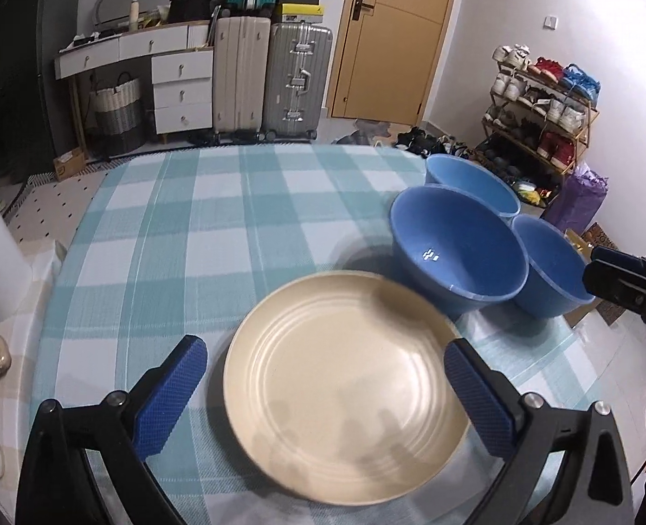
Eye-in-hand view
Distance of the surface at (x=300, y=75) relative to the checked tablecloth at (x=192, y=242)? I need it in mm. Return JSON.
=> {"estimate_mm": 1746}
Point to a shoe rack, then give the depth in mm. Return JSON.
=> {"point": [545, 113], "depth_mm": 1191}
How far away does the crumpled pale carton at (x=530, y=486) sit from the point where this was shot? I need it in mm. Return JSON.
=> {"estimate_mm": null}
